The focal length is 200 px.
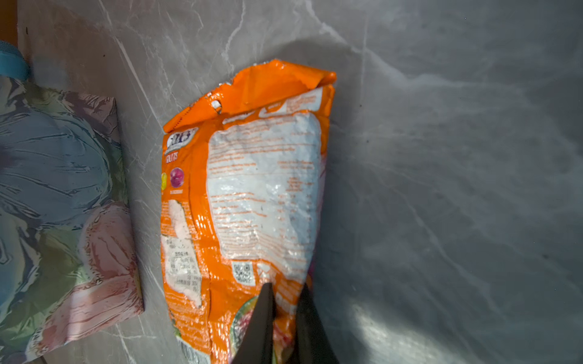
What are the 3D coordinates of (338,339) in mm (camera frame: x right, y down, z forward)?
(29, 80, 107)

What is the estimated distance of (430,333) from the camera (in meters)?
0.088

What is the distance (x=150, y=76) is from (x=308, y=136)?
17.9 centimetres

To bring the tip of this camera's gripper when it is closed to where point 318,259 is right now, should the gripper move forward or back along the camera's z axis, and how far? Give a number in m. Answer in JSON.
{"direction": "forward", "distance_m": 0.017}

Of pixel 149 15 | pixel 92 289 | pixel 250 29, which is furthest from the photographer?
pixel 149 15

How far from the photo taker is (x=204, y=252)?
0.375 feet

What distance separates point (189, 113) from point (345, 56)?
0.103m

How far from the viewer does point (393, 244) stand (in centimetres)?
9.4

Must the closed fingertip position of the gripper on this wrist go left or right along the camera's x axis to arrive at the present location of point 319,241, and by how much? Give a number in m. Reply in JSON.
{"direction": "right", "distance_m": 0.020}

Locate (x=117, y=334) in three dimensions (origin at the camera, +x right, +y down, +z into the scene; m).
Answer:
(-0.185, 0.165, 0.228)

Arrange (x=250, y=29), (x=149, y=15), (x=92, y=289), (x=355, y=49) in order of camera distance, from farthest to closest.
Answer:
(x=149, y=15) → (x=92, y=289) → (x=250, y=29) → (x=355, y=49)

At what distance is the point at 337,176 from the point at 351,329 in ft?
0.241

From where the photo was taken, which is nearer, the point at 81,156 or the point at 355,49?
the point at 355,49

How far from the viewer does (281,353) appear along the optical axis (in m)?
0.077

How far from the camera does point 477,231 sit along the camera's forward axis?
8.0cm

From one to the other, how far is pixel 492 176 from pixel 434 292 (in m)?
0.049

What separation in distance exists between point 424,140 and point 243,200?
84 millimetres

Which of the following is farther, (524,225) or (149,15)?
(149,15)

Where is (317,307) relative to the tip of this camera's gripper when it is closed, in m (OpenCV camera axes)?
(0.019, 0.017, 0.019)

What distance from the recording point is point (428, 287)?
0.289ft

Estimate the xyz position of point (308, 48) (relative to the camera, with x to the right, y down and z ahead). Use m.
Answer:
(0.013, -0.065, 0.112)

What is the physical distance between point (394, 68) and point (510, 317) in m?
0.102

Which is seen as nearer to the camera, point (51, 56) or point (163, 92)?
point (163, 92)

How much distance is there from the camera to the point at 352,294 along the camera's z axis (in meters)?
0.103

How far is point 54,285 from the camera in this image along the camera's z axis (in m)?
0.136

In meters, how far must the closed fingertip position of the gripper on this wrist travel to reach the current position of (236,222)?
0.037

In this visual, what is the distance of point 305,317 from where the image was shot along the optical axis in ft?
0.234
